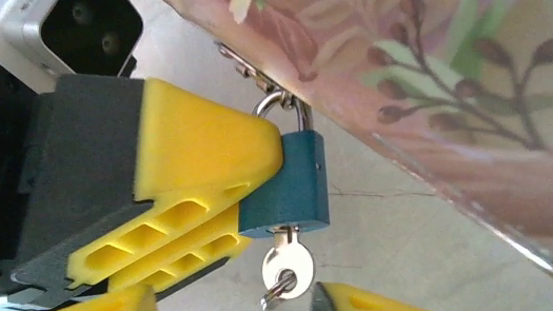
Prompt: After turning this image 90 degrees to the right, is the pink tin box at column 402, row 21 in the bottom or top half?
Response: bottom

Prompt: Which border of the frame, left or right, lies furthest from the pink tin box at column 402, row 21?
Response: left

